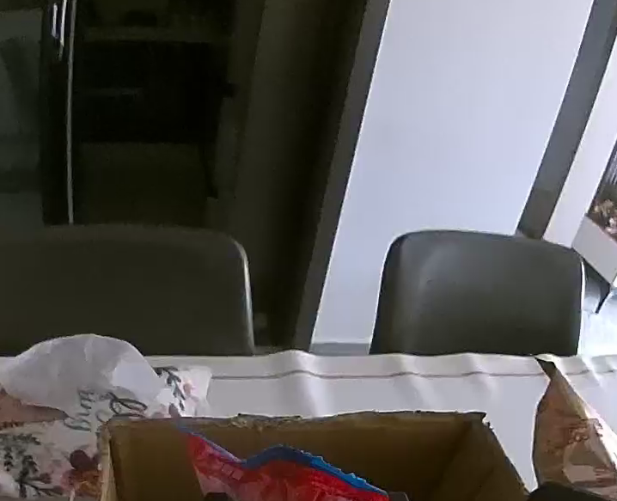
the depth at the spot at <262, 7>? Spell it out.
four feet
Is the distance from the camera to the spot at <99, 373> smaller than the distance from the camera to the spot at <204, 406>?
yes
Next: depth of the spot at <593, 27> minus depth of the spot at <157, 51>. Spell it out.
four feet
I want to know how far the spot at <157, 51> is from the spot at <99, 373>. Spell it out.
four feet
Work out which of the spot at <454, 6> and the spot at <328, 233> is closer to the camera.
the spot at <454, 6>
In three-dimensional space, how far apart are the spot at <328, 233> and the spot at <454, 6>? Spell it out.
two feet
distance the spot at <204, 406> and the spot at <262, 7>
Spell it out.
four feet
